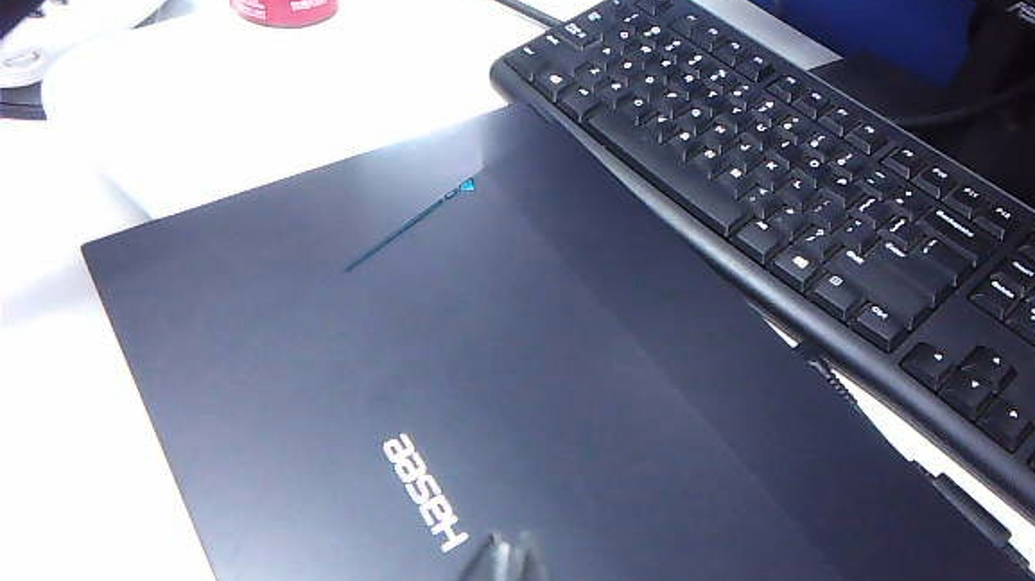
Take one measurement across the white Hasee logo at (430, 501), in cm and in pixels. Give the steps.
True span ≈ 4.6 cm
Opposite edges: (394, 440), (456, 545)
Apparent span = √((456 − 394)² + (545 − 440)²) = 122 px
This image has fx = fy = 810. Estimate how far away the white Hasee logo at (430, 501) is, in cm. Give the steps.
Distance from the camera = focal length × true span ÷ apparent span = 810 × 4.6 ÷ 122 = 30.5 cm
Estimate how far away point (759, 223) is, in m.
0.418
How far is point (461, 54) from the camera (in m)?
0.530
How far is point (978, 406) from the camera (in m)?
0.360
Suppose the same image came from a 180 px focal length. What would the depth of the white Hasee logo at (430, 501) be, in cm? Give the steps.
Distance from the camera = focal length × true span ÷ apparent span = 180 × 4.6 ÷ 122 = 6.8 cm
